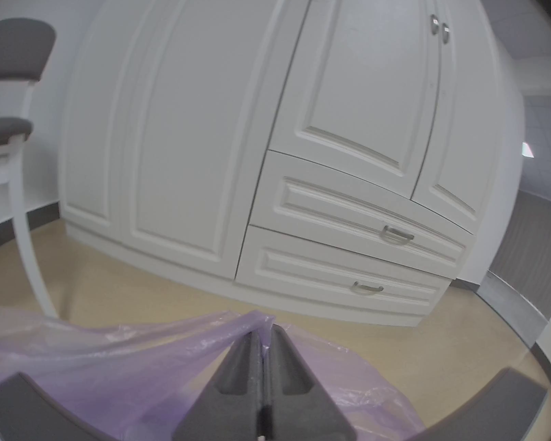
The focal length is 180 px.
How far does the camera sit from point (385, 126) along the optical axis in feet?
1.224

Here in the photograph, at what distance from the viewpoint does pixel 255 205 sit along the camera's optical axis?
425 millimetres

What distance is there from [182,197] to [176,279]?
0.278m

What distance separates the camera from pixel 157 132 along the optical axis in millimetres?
370

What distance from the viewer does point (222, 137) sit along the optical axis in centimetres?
38.2

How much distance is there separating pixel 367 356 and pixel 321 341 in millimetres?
160

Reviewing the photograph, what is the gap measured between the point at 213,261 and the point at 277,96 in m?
0.451

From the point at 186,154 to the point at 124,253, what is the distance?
419 millimetres

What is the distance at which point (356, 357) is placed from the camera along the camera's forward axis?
0.403 m

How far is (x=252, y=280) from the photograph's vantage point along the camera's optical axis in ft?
1.600

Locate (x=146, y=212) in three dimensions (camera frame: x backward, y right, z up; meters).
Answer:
(-0.431, -0.367, 0.028)

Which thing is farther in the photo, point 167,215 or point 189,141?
point 167,215

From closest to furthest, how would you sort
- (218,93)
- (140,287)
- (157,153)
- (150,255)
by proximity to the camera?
(218,93), (157,153), (140,287), (150,255)

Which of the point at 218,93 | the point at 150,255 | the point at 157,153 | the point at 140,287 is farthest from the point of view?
the point at 150,255

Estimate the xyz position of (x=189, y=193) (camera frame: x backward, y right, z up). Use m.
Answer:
(-0.418, -0.216, 0.070)

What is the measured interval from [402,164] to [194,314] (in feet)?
2.242

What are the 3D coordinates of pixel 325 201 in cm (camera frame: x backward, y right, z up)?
(-41.9, 12.0, 4.7)

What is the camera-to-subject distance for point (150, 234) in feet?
1.484

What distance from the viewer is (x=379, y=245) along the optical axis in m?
0.449

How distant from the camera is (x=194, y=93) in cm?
34.8

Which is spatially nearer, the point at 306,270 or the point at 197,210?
the point at 197,210

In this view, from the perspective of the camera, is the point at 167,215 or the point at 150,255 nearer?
the point at 167,215

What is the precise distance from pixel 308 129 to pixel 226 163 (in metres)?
0.203
